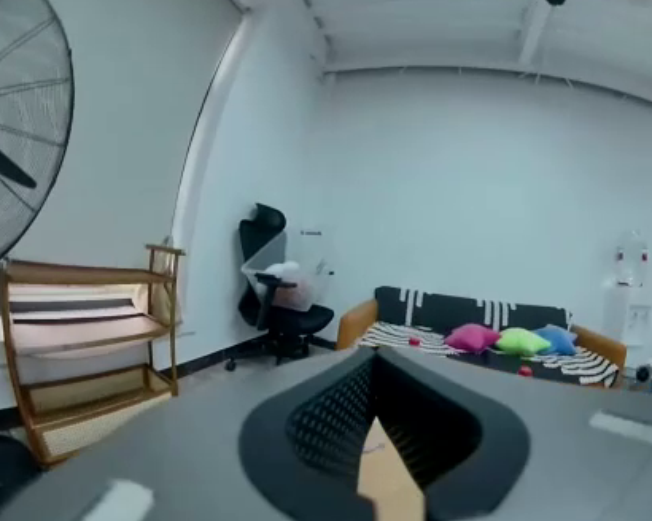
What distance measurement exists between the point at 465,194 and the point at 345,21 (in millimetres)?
1874

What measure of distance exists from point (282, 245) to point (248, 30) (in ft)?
5.372

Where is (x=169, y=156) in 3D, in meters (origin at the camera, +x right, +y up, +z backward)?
(-0.919, 0.563, -1.215)

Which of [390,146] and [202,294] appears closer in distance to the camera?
[202,294]

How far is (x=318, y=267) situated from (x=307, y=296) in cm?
20.7

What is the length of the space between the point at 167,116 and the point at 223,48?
669 mm

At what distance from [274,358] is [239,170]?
1.354 metres

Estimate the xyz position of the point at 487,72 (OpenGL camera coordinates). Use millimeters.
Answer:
(1447, 1741, -1491)

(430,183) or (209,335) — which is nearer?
(209,335)

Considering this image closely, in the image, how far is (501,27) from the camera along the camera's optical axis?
3.498 feet

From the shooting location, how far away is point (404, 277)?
6.113ft

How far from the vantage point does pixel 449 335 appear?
1549 millimetres

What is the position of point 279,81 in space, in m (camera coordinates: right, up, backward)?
(-0.417, 1.374, -1.585)

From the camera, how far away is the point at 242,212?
160.0cm

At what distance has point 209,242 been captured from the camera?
140.3cm

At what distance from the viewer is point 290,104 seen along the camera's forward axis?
1.771m

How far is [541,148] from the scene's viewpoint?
1368 mm

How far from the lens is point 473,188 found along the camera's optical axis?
5.346ft

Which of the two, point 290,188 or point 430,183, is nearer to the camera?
point 430,183

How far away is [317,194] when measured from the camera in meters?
2.160

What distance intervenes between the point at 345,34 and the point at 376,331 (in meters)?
2.602
